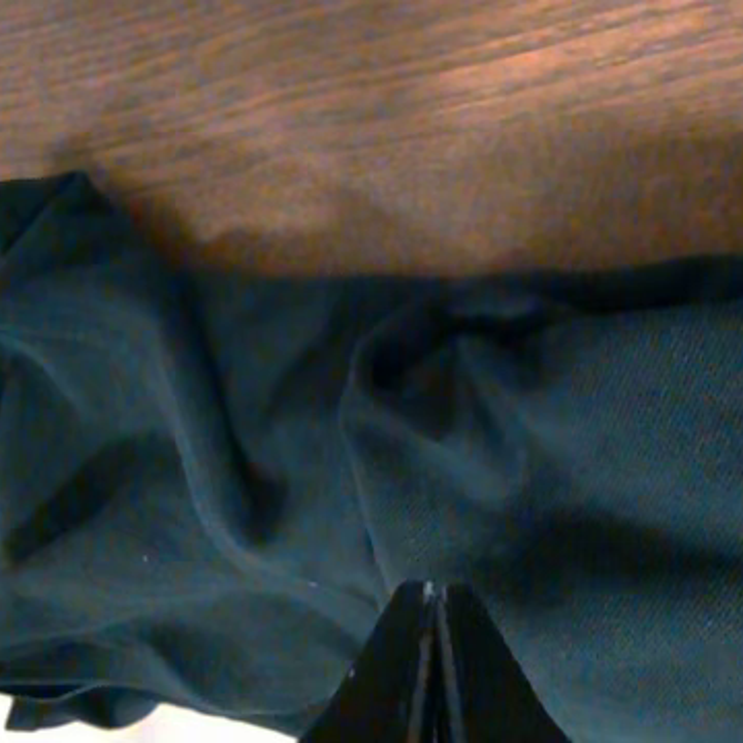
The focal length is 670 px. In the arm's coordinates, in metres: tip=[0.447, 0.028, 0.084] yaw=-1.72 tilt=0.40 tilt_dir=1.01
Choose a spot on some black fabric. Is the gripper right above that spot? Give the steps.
Black fabric: pixel (653, 446)
Where the gripper would land: (518, 481)
Offset right in the image ≈ 0.026 m
Offset up in the image ≈ 0.011 m
Image right, in the arm's axes = (cos(yaw), sin(yaw)) = (cos(-1.72), sin(-1.72)) = (-0.149, -0.989)
Image up, in the arm's axes = (-sin(yaw), cos(yaw)) = (0.989, -0.149)
Move = offset right × image right + offset up × image up = 0.026 × (-0.149, -0.989) + 0.011 × (0.989, -0.149) = (0.007, -0.027) m
Goal = tip + move = (0.447, 0.028) + (0.007, -0.027) = (0.454, 0.001) m
Length of the move = √(0.007² + (-0.027)²) = 0.028 m
Lined up (within 0.02 m)? 0.028 ≥ 0.02, so no
